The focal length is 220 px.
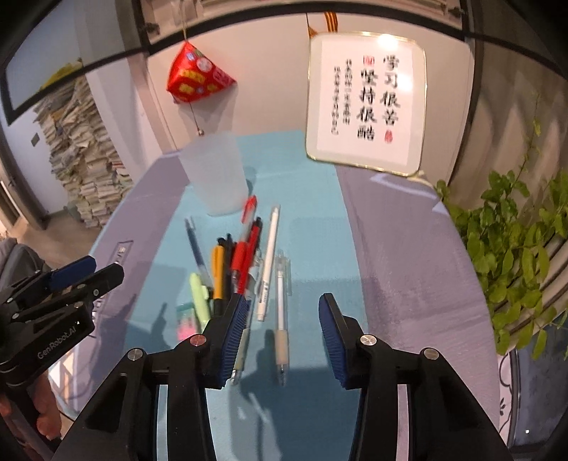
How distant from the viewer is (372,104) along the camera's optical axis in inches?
10.52

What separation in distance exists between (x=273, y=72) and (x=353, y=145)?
0.401 meters

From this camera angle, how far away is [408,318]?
0.549ft

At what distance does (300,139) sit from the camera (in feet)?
1.348

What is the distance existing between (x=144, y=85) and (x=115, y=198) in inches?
29.84

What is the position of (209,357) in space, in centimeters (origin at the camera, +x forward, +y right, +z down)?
(6.7, -2.6, 4.1)

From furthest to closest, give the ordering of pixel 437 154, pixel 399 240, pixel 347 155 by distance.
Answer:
pixel 437 154, pixel 347 155, pixel 399 240

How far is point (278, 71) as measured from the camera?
482mm

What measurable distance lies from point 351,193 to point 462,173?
2.504ft

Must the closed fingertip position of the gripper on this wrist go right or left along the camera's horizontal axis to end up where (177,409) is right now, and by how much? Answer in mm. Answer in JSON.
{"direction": "left", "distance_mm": 30}

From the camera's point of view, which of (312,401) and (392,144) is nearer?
(312,401)

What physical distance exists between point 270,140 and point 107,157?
923 mm

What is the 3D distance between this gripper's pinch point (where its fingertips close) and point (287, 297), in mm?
74

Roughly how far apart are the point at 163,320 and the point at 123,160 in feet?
2.682

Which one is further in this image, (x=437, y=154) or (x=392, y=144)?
(x=437, y=154)

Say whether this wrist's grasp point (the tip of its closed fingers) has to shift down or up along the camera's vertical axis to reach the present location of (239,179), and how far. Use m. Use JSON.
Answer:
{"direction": "up", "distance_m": 0.117}

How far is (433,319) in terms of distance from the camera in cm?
16.0

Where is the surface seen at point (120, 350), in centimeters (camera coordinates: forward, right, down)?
(17.3, -18.1, 12.1)

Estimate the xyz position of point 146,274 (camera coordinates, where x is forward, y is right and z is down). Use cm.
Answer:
(24.1, -17.5, 4.1)

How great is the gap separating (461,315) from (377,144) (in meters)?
0.266

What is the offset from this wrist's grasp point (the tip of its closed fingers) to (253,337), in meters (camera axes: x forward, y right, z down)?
(0.050, -0.026, 0.047)

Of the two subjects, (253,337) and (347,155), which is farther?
(347,155)

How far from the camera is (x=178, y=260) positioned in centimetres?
24.8

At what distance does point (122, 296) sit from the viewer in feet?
0.725

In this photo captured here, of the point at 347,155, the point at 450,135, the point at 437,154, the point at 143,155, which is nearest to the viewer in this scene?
the point at 347,155

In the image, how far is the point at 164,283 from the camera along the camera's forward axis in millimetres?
229

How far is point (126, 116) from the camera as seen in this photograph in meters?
0.524
